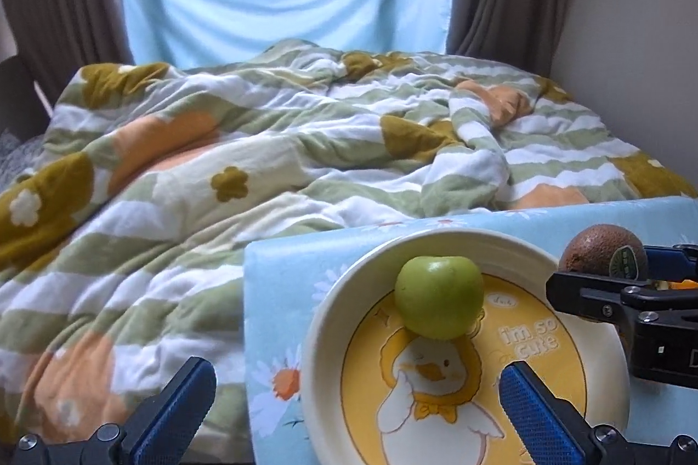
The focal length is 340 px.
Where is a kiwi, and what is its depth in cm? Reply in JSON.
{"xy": [603, 249], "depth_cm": 12.6}
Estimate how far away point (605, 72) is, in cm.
82.6
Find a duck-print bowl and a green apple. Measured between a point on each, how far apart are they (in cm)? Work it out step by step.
Duck-print bowl: pixel (414, 437), depth ≈ 16.8 cm
Green apple: pixel (438, 291), depth ≈ 17.5 cm
Offset in the image plane ≈ 8.2 cm
Depth offset = 17.5 - 16.8 = 0.7 cm
Total distance = √(offset in the image plane² + depth offset²) = √(8.2² + 0.7²) = 8.2 cm
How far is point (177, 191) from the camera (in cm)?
50.8
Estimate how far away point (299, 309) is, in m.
0.225
